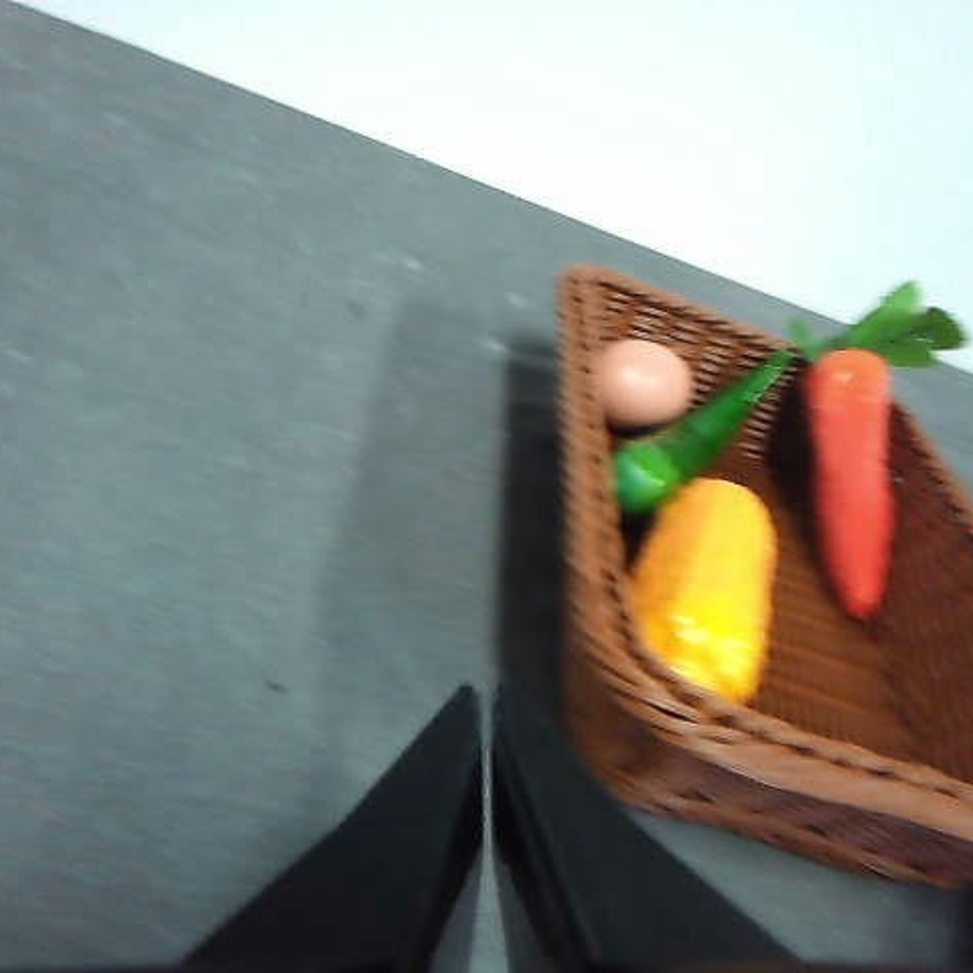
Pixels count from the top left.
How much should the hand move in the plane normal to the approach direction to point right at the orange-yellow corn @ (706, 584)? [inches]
The in-plane displacement from the gripper axis to the orange-yellow corn @ (706, 584) amounts to 2.6 in right and 2.2 in down.
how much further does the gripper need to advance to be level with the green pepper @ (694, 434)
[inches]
Around 11.4 in to go.
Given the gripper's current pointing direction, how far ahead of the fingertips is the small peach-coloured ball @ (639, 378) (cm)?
31.6 cm from the fingertips.
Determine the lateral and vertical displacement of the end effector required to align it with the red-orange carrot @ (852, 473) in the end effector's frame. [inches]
Aligning the claw with the red-orange carrot @ (852, 473) in the gripper's own frame takes 6.5 in right and 2.8 in down.
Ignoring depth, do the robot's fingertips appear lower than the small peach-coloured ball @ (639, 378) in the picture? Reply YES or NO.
YES.
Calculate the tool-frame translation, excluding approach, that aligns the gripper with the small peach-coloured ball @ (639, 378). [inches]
It's 2.8 in right and 1.2 in down in the gripper's frame.
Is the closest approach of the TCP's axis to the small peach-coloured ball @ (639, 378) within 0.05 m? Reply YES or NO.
NO.
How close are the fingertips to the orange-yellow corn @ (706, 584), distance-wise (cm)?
17.2 cm, roughly.
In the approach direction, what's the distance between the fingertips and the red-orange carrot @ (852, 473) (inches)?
11.6 in ahead.
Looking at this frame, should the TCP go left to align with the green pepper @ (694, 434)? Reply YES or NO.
NO.
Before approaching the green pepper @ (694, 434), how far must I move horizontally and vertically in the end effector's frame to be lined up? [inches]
The sideways and vertical offset from the gripper's axis to the green pepper @ (694, 434) is 3.6 in right and 2.0 in down.
